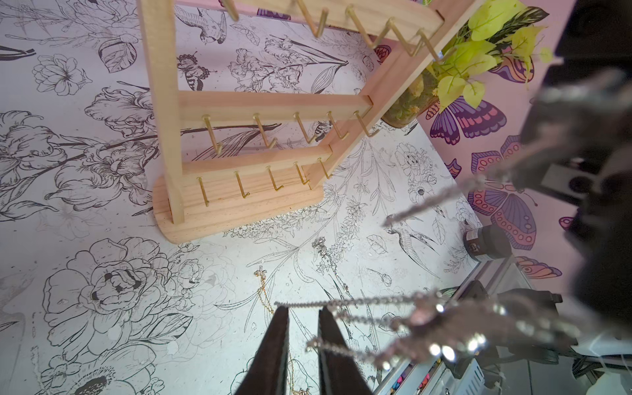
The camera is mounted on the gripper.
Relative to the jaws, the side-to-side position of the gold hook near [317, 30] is 0.006 m to the right.
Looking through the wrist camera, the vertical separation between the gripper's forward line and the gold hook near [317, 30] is 0.106 m up.
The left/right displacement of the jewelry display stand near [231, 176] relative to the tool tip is 0.084 m to the left.
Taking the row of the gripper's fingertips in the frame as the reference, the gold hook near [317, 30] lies above it.
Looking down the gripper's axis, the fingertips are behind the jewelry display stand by 0.171 m.
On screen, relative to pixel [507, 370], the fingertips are higher.
